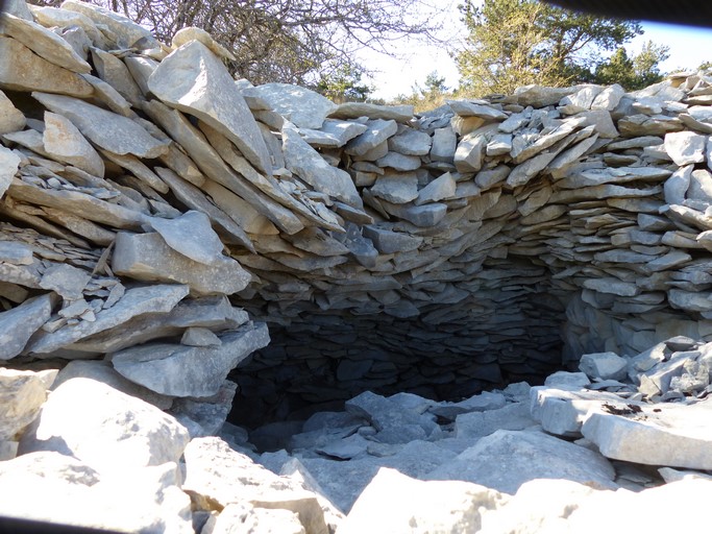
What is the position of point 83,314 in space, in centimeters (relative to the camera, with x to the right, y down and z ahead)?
(-164, 29, 352)

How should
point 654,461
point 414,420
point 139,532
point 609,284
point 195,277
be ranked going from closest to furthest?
1. point 139,532
2. point 654,461
3. point 195,277
4. point 414,420
5. point 609,284

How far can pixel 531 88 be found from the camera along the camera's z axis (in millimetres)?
6625

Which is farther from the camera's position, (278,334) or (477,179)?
(278,334)

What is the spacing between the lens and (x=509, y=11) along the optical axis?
1178cm

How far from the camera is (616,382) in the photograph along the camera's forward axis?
15.7ft

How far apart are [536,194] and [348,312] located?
2.76m

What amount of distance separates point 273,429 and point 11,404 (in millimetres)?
6107

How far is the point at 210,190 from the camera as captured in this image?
4742 millimetres

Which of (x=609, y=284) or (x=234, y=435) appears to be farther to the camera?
(x=609, y=284)

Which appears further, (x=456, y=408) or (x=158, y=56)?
(x=456, y=408)

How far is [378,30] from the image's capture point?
893 cm

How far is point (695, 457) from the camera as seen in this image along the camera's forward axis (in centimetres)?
280

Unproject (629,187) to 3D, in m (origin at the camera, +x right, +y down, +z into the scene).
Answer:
(3.07, -0.90, 6.58)

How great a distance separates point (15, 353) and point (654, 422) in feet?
11.8

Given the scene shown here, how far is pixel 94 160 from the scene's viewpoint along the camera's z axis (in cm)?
394

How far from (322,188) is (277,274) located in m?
1.04

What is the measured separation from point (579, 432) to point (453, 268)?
14.1 ft

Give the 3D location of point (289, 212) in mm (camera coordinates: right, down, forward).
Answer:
(-555, -455, 4871)

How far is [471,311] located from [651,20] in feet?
25.3

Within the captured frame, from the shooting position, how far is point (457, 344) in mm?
9203

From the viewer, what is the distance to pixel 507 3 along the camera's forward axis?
1191 centimetres

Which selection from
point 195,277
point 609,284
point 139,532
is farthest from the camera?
point 609,284
